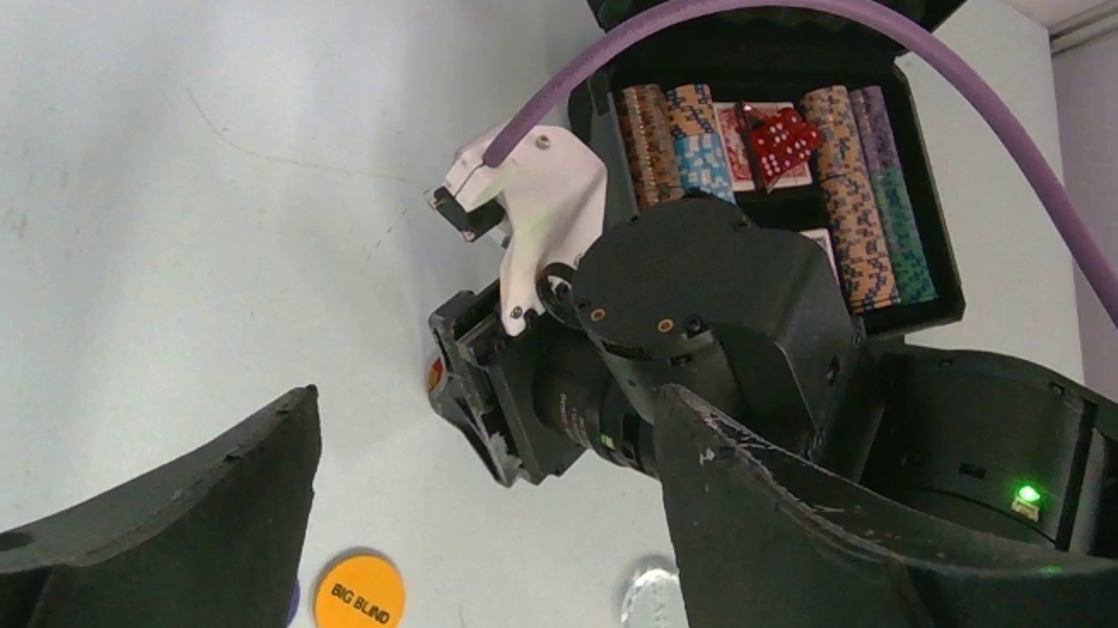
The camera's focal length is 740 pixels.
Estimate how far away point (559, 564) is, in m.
0.436
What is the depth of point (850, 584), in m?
0.067
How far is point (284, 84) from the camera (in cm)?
40.2
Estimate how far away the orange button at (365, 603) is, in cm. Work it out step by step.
Real size: about 4.7 cm
Edge pixels: (313, 603), (403, 603)
Size in pixels = 403 - 313 = 90 px
Depth = focal length * real size / size in pixels = 740 * 4.7 / 90 = 38.6 cm
